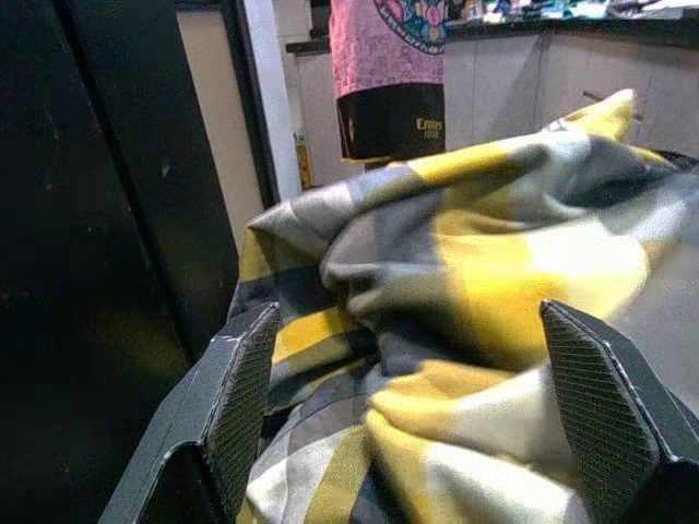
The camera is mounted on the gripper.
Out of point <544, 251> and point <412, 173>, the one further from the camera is point <412, 173>.
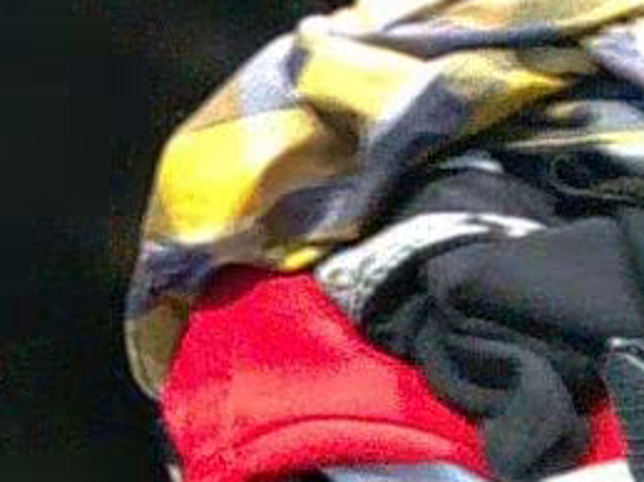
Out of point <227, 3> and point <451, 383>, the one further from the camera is point <227, 3>.
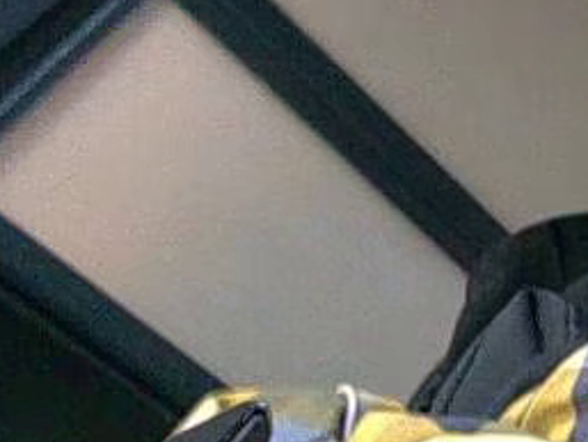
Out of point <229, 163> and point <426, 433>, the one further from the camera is point <229, 163>.
